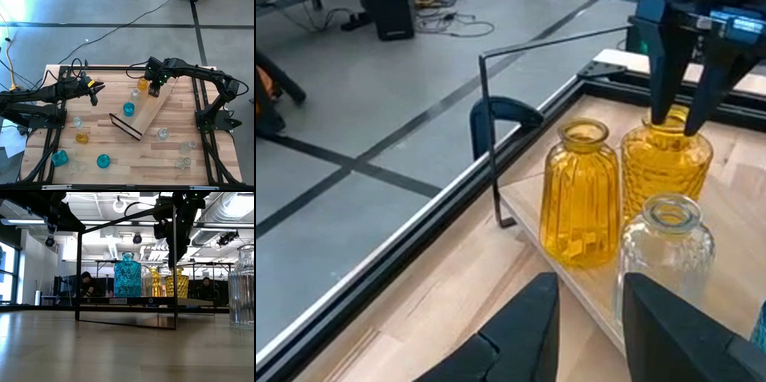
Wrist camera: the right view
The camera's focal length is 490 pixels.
Operator: From the tips of the fingers, how far is it to the round amber vase at (664,163)? (in centimeters)
Robot: approximately 26.2 centimeters
Operator: does the ribbed amber vase at (580,193) fall within 10 centimeters of gripper tips
(yes/no)
Robot: no
